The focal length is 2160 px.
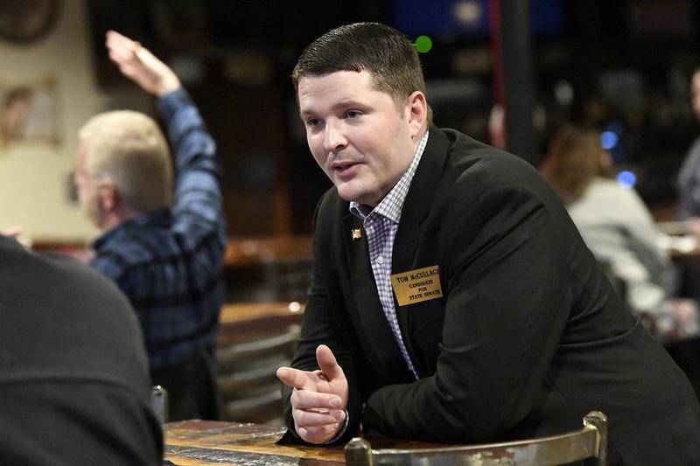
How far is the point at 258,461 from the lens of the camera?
3.77 m

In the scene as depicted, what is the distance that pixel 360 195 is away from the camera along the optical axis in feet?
13.8

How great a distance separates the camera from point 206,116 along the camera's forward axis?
1998cm

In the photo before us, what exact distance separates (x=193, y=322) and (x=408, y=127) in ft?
8.65

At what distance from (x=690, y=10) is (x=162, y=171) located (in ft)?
55.1

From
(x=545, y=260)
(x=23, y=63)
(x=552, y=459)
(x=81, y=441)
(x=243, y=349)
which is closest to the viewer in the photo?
(x=81, y=441)

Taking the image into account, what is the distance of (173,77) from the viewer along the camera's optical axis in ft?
23.3

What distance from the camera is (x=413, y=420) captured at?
3900 mm

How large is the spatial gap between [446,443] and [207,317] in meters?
3.05

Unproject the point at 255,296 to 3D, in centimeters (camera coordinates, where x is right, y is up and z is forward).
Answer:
(-78, -53, 1795)

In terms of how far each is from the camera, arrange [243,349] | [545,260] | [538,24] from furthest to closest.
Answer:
[538,24]
[243,349]
[545,260]

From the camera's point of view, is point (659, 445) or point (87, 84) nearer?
point (659, 445)

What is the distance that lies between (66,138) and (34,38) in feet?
3.00

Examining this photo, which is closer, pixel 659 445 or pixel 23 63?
pixel 659 445

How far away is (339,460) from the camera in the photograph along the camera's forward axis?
149 inches

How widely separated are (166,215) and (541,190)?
2913mm

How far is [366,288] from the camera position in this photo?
4.31 metres

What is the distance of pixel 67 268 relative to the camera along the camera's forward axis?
7.38ft

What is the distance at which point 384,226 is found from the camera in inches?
170

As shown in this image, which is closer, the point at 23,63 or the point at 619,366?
the point at 619,366

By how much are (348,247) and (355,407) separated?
0.40 meters

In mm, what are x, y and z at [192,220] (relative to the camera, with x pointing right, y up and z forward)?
(-506, 39, 6926)

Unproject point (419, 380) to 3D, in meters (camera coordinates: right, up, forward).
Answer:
(0.13, -0.27, 4.02)
